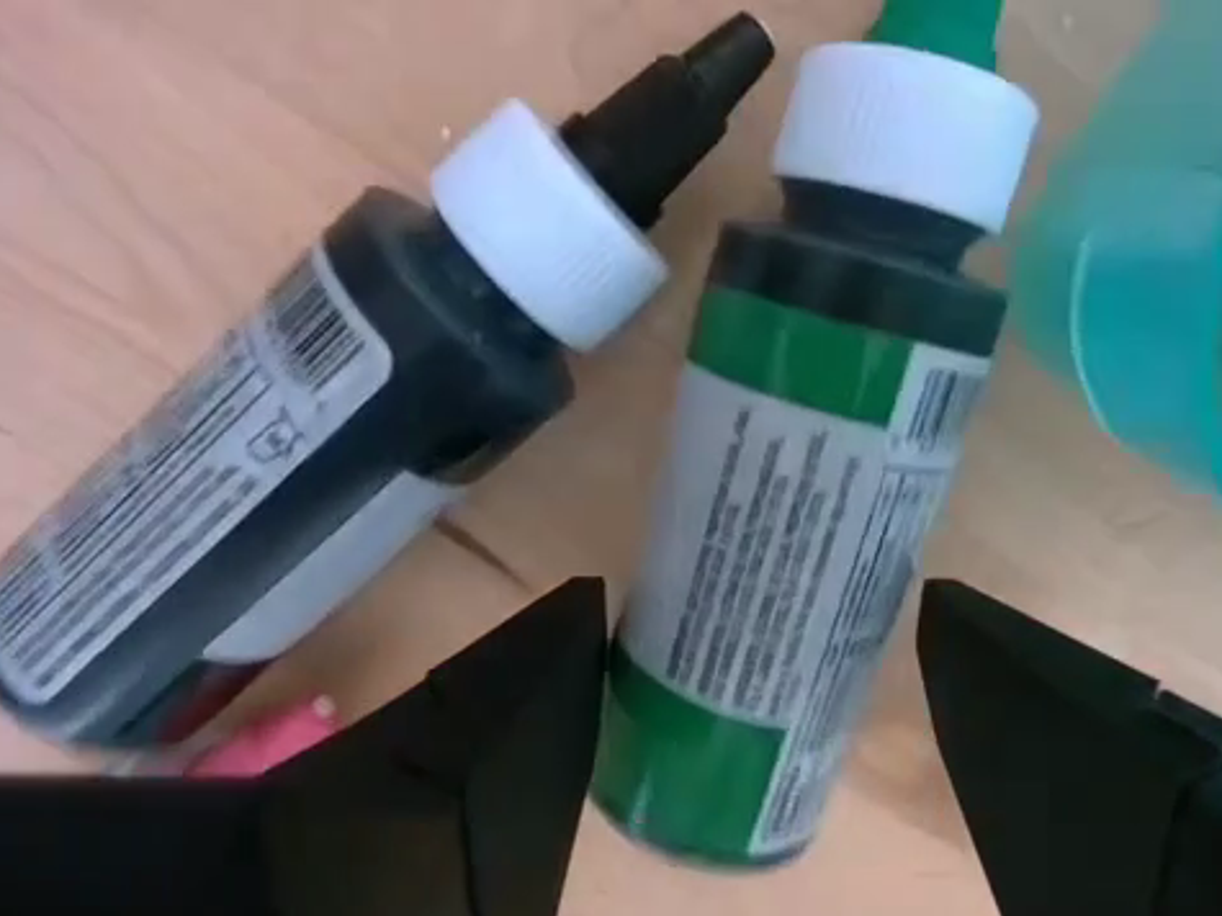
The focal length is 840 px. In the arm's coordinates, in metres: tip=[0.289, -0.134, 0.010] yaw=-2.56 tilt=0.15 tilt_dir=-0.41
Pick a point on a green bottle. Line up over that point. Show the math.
Green bottle: at (806, 539)
Where the gripper would land: (761, 617)
Offset right in the picture ≈ 0.004 m
Offset up in the picture ≈ 0.017 m
Picture right, in the arm's axes = (cos(yaw), sin(yaw)) = (cos(-2.56), sin(-2.56)) = (-0.836, -0.549)
Picture up, in the arm's axes = (-sin(yaw), cos(yaw)) = (0.549, -0.836)
Move = offset right × picture right + offset up × picture up = 0.004 × (-0.836, -0.549) + 0.017 × (0.549, -0.836) = (0.006, -0.016) m
New position = tip + move = (0.289, -0.134) + (0.006, -0.016) = (0.295, -0.150) m
Length of the move = √(0.006² + (-0.016)²) = 0.017 m
Lined up already (within 0.02 m)? 0.017 < 0.02, so yes
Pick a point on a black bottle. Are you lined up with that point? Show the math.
Black bottle: at (294, 490)
Where the gripper would land: (761, 617)
Offset right in the picture ≈ -0.054 m
Offset up in the picture ≈ 0.020 m
Picture right, in the arm's axes = (cos(yaw), sin(yaw)) = (cos(-2.56), sin(-2.56)) = (-0.836, -0.549)
Picture up, in the arm's axes = (-sin(yaw), cos(yaw)) = (0.549, -0.836)
Move = offset right × picture right + offset up × picture up = -0.054 × (-0.836, -0.549) + 0.020 × (0.549, -0.836) = (0.056, 0.013) m
New position = tip + move = (0.289, -0.134) + (0.056, 0.013) = (0.345, -0.121) m
Length of the move = √(0.056² + 0.013²) = 0.057 m
Lined up (within 0.02 m)? 0.057 ≥ 0.02, so no
